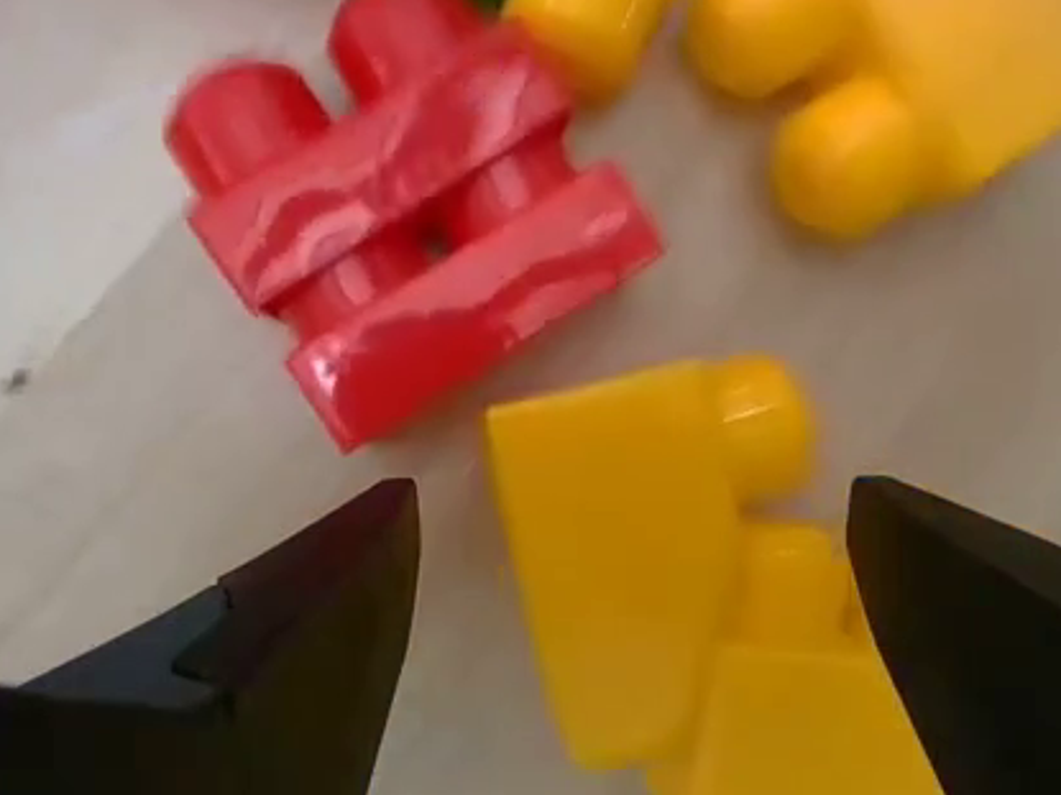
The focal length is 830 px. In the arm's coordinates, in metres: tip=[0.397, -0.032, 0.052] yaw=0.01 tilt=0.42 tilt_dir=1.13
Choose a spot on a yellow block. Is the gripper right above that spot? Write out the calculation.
Yellow block: pixel (650, 548)
Where the gripper would land: (588, 502)
Gap right in the picture ≈ 0.010 m
Gap up in the picture ≈ -0.007 m
Picture right, in the arm's axes = (cos(yaw), sin(yaw)) = (cos(0.01), sin(0.01)) = (1.000, 0.010)
Picture up, in the arm's axes = (-sin(yaw), cos(yaw)) = (-0.010, 1.000)
Move = gap right × picture right + gap up × picture up = 0.010 × (1.000, 0.010) + (-0.007) × (-0.010, 1.000) = (0.010, -0.007) m
Goal = tip + move = (0.397, -0.032) + (0.010, -0.007) = (0.407, -0.039) m
Distance to move = √(0.010² + (-0.007)²) = 0.012 m
Lined up (within 0.02 m)? 0.012 < 0.02, so yes
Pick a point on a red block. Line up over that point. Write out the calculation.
Red block: pixel (407, 192)
Where the gripper would land: (588, 502)
Gap right in the picture ≈ -0.029 m
Gap up in the picture ≈ 0.048 m
Picture right, in the arm's axes = (cos(yaw), sin(yaw)) = (cos(0.01), sin(0.01)) = (1.000, 0.010)
Picture up, in the arm's axes = (-sin(yaw), cos(yaw)) = (-0.010, 1.000)
Move = gap right × picture right + gap up × picture up = -0.029 × (1.000, 0.010) + 0.048 × (-0.010, 1.000) = (-0.029, 0.048) m
Goal = tip + move = (0.397, -0.032) + (-0.029, 0.048) = (0.368, 0.016) m
Distance to move = √((-0.029)² + 0.048²) = 0.056 m
Already lined up (within 0.02 m)? 0.056 ≥ 0.02, so no
